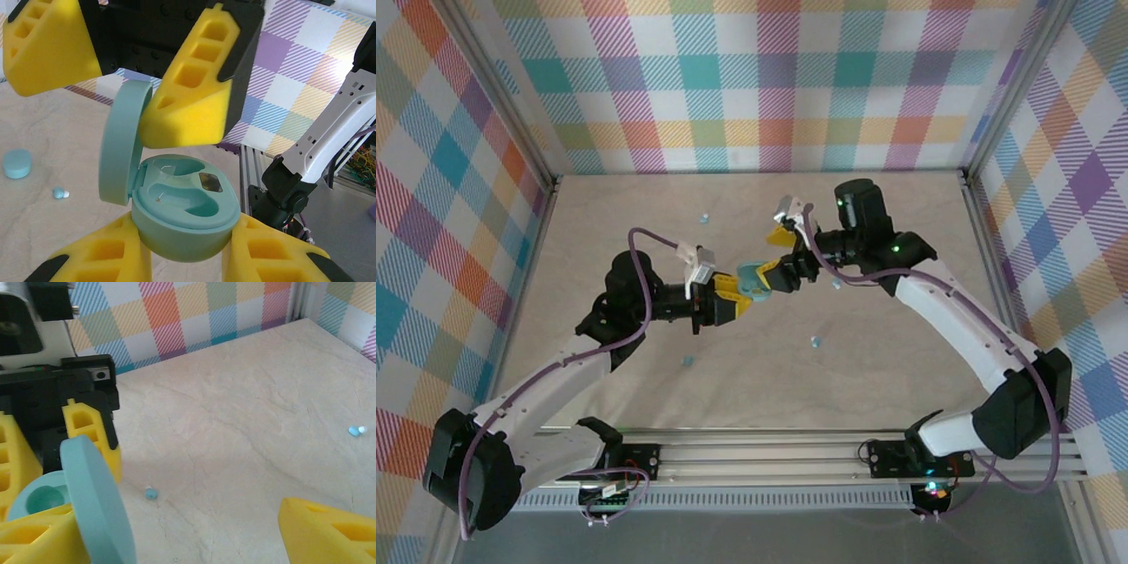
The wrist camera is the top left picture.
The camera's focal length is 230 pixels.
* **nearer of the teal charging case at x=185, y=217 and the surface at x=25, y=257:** teal charging case at x=185, y=217
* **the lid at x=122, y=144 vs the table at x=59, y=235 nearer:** lid
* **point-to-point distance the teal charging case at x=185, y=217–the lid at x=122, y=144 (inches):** 1.1
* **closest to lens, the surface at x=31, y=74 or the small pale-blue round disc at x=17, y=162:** surface at x=31, y=74
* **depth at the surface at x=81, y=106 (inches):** 26.2
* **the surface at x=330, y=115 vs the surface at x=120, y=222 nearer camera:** surface at x=120, y=222
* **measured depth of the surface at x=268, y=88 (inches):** 27.0
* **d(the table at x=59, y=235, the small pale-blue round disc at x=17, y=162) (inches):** 6.1
